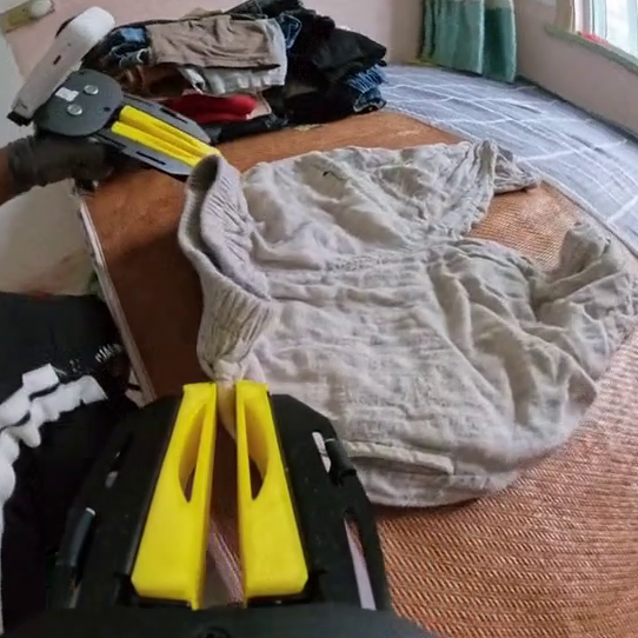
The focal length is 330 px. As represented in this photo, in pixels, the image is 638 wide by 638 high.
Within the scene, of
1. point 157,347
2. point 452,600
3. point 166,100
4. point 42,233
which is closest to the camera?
point 452,600

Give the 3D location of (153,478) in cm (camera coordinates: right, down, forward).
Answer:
(-3.9, 3.8, 6.6)

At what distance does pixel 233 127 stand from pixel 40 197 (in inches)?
36.41

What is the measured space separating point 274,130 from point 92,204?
1.185 feet

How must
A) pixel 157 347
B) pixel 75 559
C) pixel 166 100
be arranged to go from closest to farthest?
pixel 75 559
pixel 157 347
pixel 166 100

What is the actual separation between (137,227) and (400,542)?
0.44 metres

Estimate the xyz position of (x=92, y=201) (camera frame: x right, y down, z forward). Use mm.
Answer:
(-359, -216, 457)

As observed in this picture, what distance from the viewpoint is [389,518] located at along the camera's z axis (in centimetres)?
17.7

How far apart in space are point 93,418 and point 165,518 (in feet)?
0.58

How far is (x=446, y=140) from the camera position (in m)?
0.58

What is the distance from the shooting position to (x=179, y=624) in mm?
34

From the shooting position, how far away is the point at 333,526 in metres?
0.07

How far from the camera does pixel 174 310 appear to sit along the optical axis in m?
0.29

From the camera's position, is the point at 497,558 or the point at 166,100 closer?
the point at 497,558

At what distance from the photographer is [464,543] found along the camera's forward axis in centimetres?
16.2

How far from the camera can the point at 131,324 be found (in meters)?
0.28

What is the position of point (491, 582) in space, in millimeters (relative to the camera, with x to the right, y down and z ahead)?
(114, 143, 145)

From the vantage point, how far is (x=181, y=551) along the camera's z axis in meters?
0.05

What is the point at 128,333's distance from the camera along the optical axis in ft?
0.89

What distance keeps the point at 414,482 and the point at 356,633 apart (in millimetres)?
159

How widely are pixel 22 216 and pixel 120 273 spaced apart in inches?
41.86

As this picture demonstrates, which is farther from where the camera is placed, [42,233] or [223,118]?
[42,233]

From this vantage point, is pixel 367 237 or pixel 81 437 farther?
pixel 367 237
